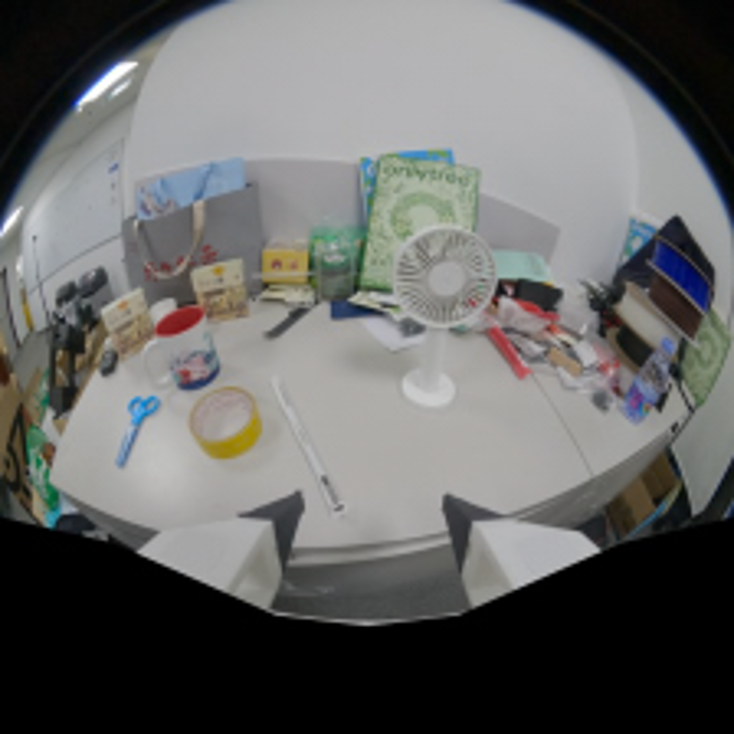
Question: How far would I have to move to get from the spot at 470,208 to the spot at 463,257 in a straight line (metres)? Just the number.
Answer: 0.313

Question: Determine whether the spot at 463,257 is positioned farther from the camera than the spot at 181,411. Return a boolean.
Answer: False

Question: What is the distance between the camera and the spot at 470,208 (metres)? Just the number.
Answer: 0.463

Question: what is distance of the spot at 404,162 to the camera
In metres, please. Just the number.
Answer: 0.459

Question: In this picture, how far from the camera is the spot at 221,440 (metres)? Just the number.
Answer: 0.261

